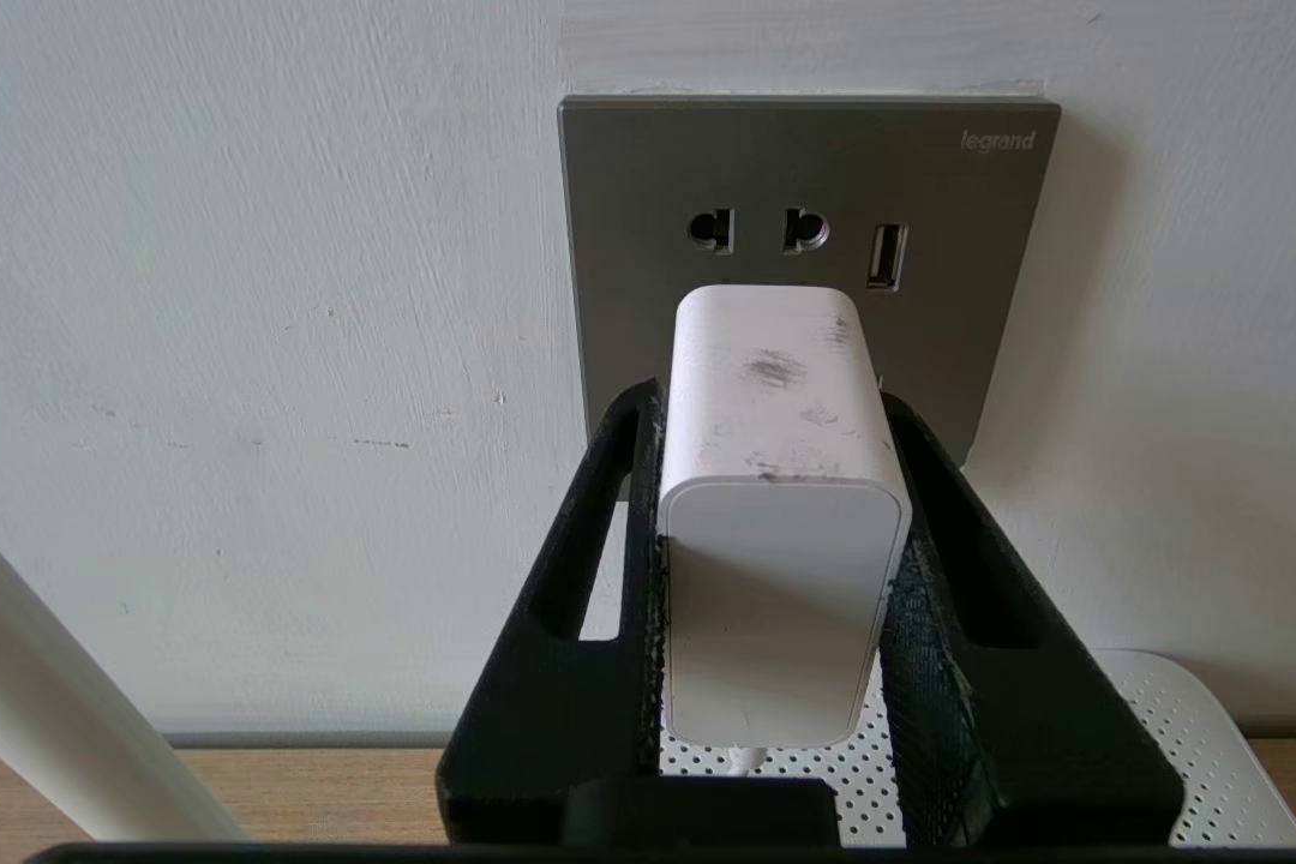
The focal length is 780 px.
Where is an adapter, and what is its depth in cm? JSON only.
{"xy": [780, 480], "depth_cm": 8.9}
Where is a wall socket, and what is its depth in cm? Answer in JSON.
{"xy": [807, 180], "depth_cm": 13.7}
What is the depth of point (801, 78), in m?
0.13
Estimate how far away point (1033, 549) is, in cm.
19.4
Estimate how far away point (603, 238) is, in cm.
14.2
